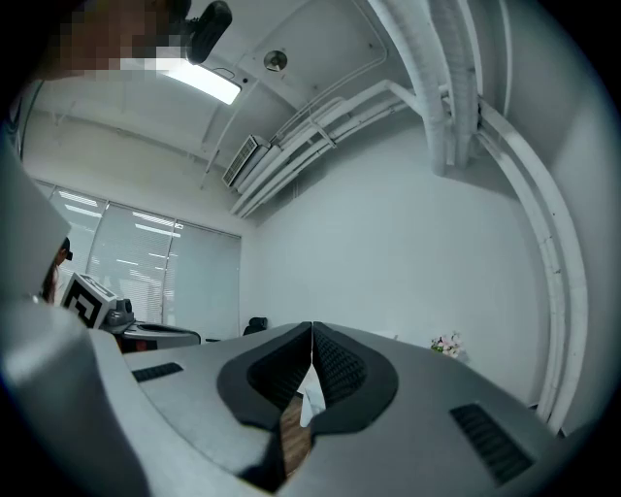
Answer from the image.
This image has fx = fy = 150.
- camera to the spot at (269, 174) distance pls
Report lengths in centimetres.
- Approximately 178.7 centimetres.
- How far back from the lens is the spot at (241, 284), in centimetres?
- Around 227.5 centimetres.
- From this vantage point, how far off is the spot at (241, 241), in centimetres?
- Estimated at 252.3 centimetres.
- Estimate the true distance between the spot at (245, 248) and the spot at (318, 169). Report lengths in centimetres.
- Roughly 182.8 centimetres.
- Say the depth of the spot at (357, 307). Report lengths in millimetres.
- Approximately 1162 millimetres.
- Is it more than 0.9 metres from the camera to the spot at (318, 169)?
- Yes
